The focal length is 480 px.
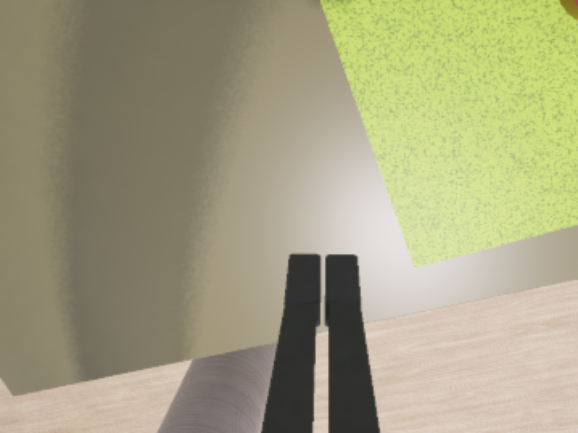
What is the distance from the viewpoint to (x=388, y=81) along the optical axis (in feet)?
0.775

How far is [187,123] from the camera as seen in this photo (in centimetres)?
26.5

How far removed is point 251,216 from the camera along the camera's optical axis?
0.929 ft

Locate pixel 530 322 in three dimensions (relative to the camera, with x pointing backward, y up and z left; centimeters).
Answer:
(-109.0, -24.1, -55.8)

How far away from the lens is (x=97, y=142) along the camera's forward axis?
278 millimetres

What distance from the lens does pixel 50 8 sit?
249mm

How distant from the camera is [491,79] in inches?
8.96

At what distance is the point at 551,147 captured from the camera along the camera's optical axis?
0.777 ft

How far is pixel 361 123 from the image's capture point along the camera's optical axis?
24.9 centimetres

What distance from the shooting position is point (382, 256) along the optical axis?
0.281 metres
